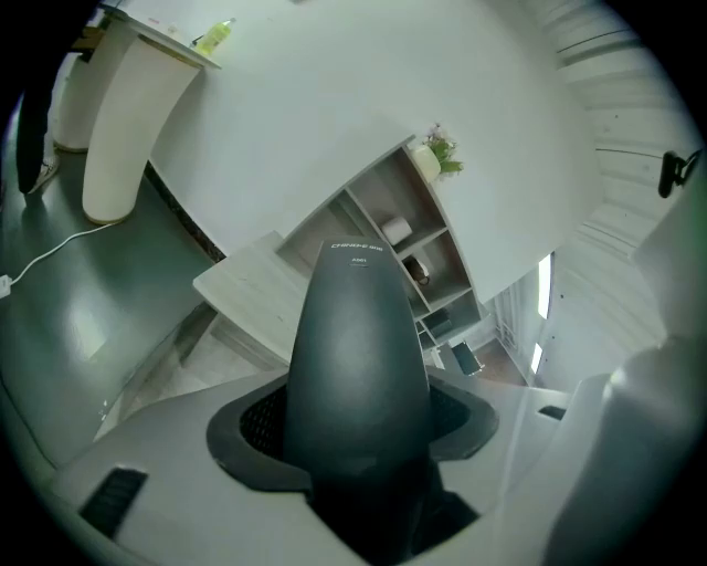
ok so the handset near (359, 355) and the point at (293, 208), which one is further away from the camera in this shot
Tell me briefly.
=> Looks like the point at (293, 208).
ok so the grey wooden table near (249, 293) and the point at (497, 371), which one is further away from the camera in this shot
Tell me briefly.
=> Looks like the point at (497, 371).
ok so the point at (402, 327) and the point at (203, 335), which one is further away from the camera in this shot
Tell me briefly.
=> Looks like the point at (203, 335).
ok so the point at (351, 130) and the point at (491, 226), which one is further away from the camera in this shot
Tell me briefly.
=> Looks like the point at (491, 226).
